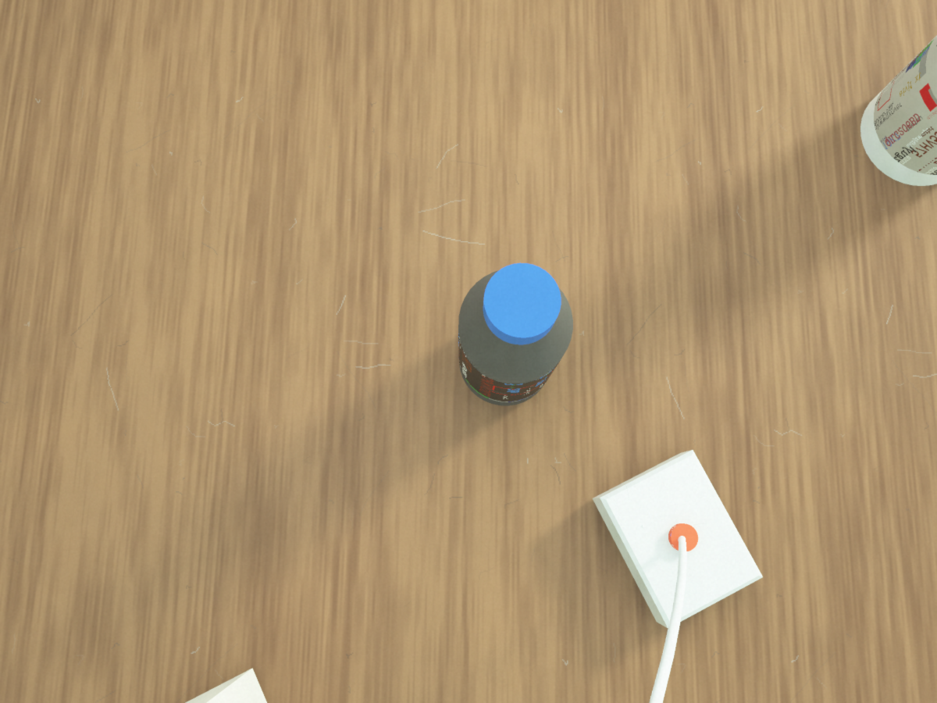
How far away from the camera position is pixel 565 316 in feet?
1.091

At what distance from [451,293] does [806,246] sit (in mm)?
201

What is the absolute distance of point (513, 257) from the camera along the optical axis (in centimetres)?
43.7

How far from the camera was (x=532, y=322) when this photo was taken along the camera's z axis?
0.302 metres

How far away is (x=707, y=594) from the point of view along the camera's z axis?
1.235ft

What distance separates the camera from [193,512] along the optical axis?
0.408 meters

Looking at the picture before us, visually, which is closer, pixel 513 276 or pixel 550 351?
pixel 513 276

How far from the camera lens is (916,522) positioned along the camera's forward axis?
1.346ft

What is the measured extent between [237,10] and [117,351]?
213 mm

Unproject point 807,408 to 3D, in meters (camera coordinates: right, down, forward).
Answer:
(0.182, 0.031, 0.421)

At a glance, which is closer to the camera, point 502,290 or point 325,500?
point 502,290

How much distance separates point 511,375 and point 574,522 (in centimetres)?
11.5

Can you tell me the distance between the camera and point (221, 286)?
0.432m

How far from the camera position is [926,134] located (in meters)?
0.406

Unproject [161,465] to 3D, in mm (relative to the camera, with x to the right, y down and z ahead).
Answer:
(-161, 60, 412)

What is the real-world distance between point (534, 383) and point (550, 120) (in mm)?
177

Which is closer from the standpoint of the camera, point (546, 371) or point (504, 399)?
point (546, 371)
